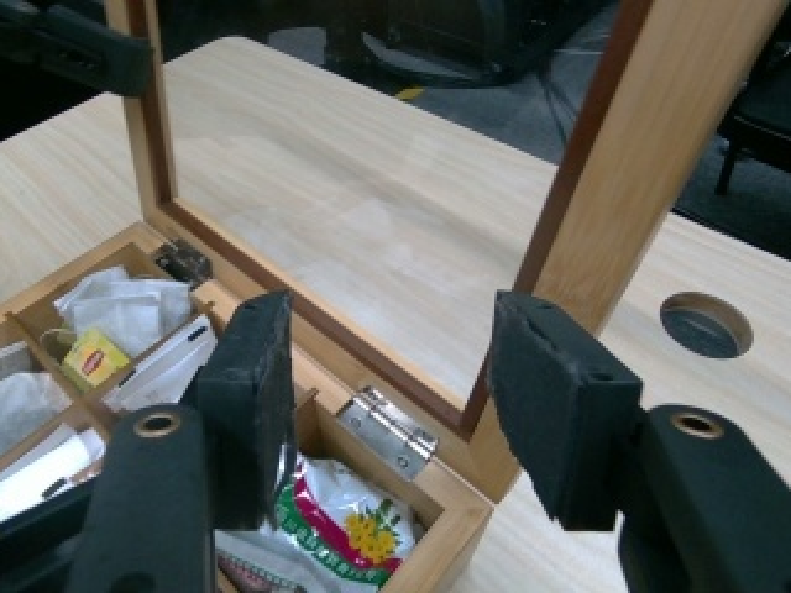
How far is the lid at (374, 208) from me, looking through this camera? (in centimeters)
19.0 centimeters from the camera.
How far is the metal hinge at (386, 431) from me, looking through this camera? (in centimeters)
20.6 centimeters from the camera.
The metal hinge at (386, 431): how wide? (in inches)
I'd estimate 0.7 inches.
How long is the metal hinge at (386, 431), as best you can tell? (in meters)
It comes to about 0.038 meters.
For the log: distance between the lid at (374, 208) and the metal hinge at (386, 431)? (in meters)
Roughly 0.084 meters.
